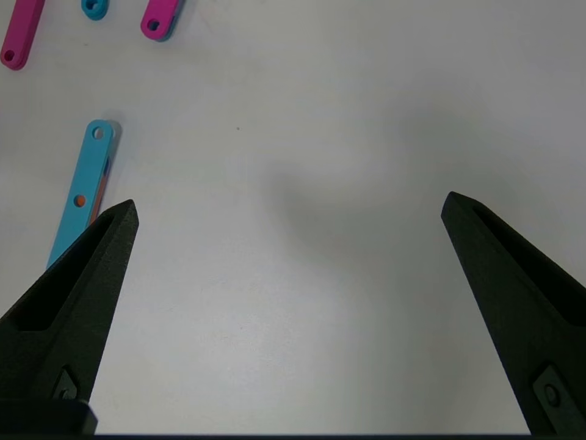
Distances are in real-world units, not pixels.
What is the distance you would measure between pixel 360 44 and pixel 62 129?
226mm

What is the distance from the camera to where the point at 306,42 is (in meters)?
0.279

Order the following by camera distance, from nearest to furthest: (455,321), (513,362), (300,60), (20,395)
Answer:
(20,395)
(513,362)
(455,321)
(300,60)

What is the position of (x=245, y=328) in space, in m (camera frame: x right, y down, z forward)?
(-0.032, 0.072, 0.263)

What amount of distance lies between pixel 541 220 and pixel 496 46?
0.383 ft

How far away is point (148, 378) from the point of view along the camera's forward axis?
264mm

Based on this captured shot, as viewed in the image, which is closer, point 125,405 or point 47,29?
point 125,405

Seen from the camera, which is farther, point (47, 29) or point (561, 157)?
point (47, 29)

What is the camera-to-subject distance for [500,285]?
0.097 meters

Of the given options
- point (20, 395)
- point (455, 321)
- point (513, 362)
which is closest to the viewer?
point (20, 395)

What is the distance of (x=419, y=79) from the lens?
0.893ft

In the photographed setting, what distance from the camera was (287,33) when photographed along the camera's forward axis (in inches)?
11.06

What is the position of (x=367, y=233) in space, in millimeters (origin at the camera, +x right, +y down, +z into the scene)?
(48, 9, 264)

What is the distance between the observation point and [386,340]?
0.841 ft

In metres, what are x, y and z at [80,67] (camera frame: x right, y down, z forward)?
(-0.162, -0.116, 0.290)

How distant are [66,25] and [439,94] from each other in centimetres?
28.0

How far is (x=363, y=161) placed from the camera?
0.269 m

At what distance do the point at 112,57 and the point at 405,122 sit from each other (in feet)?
0.716

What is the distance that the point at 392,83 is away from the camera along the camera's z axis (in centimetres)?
27.3

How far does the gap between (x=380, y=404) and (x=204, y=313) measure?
0.127 meters

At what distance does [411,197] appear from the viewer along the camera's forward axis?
0.870ft
